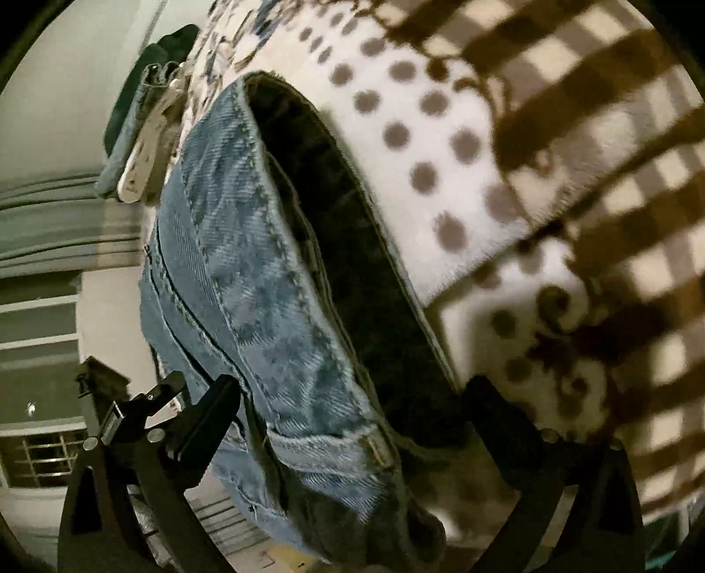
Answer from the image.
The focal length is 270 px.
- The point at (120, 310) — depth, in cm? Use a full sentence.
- The point at (120, 310) appears at a camera distance of 139.0 centimetres.
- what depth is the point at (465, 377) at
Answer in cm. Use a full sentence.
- In this image, the depth of the point at (465, 377) is roughly 9.2 centimetres.
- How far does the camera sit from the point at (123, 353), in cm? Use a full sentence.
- The camera is separated from the point at (123, 353) by 130.5 centimetres.
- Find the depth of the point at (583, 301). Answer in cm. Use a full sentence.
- Measured from the camera, the point at (583, 301) is 6.0 centimetres away.
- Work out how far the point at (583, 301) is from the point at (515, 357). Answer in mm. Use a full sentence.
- As the crow flies, the point at (583, 301) to the point at (515, 357) is 29 millimetres.
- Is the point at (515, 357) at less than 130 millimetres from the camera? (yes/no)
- yes
